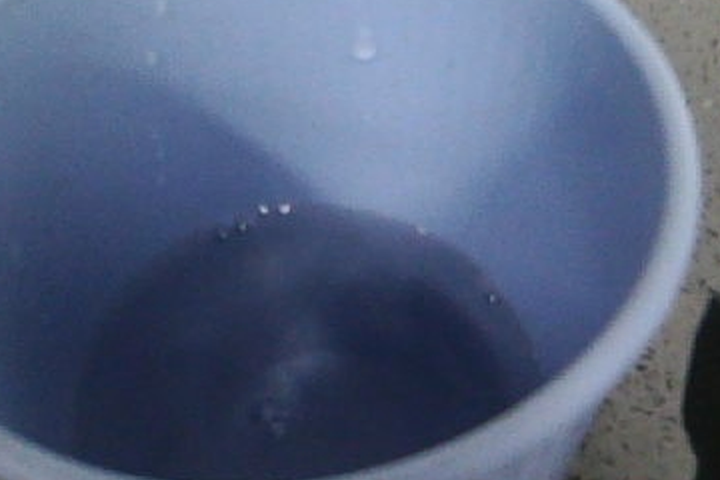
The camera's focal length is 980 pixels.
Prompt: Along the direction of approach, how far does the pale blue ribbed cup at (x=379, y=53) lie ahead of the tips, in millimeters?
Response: Roughly 28 mm ahead of the tips.

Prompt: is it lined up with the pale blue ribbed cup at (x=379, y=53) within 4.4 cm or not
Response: Yes

